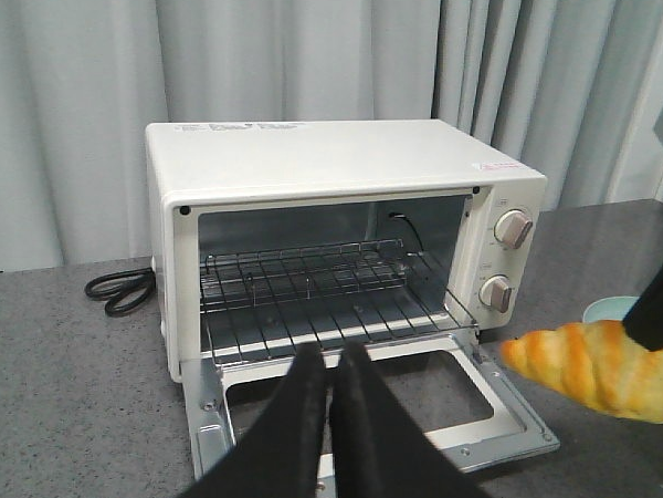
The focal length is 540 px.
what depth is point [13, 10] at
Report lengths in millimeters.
Roughly 568 mm from the viewpoint.
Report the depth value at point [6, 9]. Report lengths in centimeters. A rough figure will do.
56 cm, roughly.
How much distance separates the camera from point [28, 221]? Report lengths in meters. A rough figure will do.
Somewhere near 0.65 m.
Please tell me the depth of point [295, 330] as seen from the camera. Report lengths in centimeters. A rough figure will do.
55 cm or so.
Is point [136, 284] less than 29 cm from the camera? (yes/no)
No.
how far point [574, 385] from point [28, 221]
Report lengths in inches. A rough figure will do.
They're about 24 in apart.
